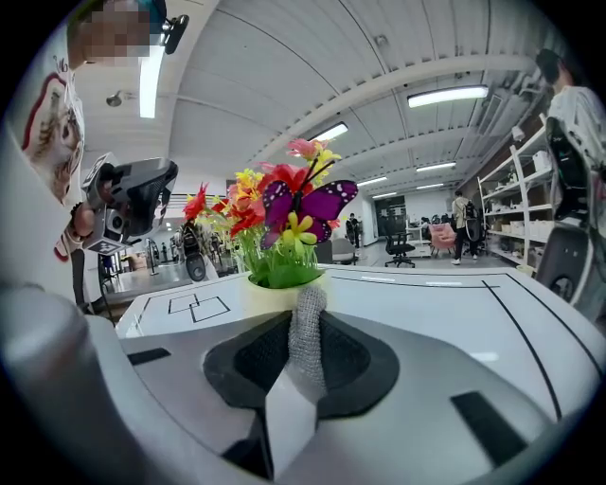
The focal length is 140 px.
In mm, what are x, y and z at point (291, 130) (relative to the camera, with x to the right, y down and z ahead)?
(-275, -2073, 2264)

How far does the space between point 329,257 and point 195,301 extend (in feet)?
5.531

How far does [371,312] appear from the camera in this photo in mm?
196

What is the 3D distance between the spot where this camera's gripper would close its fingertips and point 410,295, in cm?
23.1

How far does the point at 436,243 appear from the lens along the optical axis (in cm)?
295.5

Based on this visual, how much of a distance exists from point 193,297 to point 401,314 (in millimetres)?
430

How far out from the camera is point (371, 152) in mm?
3217

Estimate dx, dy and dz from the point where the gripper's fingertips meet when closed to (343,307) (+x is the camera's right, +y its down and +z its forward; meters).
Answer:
(0.070, 0.059, 0.118)

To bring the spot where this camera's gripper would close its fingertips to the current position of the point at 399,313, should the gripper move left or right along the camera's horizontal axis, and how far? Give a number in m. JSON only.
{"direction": "right", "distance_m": 0.146}

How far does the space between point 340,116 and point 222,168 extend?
3182 millimetres

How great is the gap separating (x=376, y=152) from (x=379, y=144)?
23.7 cm

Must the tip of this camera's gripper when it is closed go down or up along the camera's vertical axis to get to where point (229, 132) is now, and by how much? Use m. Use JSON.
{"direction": "up", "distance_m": 2.089}

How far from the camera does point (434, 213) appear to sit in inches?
170.93

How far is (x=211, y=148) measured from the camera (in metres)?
2.399

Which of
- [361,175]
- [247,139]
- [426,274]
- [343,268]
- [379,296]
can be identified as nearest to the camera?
[379,296]

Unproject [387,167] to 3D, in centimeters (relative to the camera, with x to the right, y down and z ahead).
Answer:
(280.3, -254.0, 418.0)

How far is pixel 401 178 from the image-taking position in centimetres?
461.2

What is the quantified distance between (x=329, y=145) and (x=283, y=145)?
1.161m

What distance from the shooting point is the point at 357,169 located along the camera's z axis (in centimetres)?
434.0

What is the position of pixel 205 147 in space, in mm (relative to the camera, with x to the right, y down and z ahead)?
(-2096, -1973, 2309)

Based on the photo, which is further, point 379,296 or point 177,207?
point 177,207

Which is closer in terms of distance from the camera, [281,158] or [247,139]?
[247,139]

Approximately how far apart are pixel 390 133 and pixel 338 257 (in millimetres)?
2964

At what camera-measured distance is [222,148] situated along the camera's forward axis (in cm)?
250.9

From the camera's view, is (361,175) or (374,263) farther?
(361,175)

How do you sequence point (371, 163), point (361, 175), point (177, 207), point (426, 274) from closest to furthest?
point (426, 274)
point (371, 163)
point (361, 175)
point (177, 207)

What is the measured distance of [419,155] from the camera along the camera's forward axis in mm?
3228
